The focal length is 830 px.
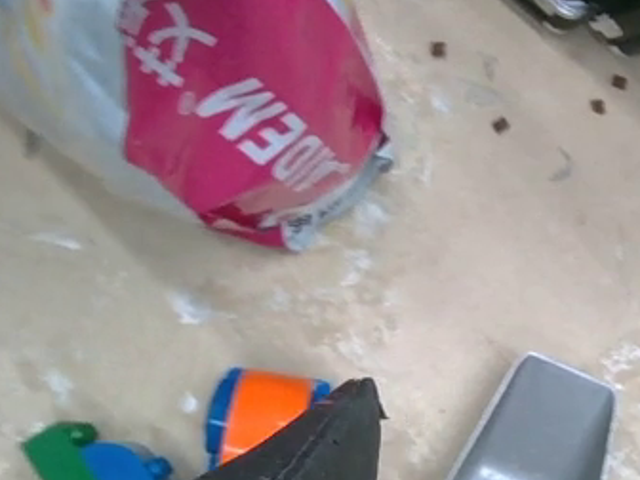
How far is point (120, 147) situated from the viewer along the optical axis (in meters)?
0.31

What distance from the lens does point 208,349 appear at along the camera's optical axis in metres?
0.43

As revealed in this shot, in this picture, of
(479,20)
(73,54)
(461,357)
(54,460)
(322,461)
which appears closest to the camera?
(322,461)

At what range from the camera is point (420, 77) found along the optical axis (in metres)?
0.46

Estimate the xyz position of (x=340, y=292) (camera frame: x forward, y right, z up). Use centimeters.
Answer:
(43.6, 1.2, -2.7)

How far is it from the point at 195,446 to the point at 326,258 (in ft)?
0.37

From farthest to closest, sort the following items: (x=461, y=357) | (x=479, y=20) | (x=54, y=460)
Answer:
1. (x=479, y=20)
2. (x=461, y=357)
3. (x=54, y=460)

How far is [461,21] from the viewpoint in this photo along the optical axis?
46.7cm

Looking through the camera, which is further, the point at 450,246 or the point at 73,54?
the point at 450,246

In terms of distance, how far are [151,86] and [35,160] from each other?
0.18 m

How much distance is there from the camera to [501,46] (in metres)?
0.46

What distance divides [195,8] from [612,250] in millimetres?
266

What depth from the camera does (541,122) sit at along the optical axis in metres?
0.45

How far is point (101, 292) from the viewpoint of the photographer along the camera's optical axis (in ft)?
1.45

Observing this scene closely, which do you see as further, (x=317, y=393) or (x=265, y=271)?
(x=265, y=271)

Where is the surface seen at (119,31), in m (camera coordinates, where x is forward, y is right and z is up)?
(0.279, -0.058, 0.063)

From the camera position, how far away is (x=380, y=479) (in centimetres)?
41.5

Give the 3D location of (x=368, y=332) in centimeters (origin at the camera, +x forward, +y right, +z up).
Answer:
(43.1, 2.6, -4.8)

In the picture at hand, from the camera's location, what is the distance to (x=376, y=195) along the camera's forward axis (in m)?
0.45

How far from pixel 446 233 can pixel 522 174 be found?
2.15 inches

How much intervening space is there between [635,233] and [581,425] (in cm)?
11.3

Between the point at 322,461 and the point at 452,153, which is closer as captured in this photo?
the point at 322,461

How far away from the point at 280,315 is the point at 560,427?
154 mm
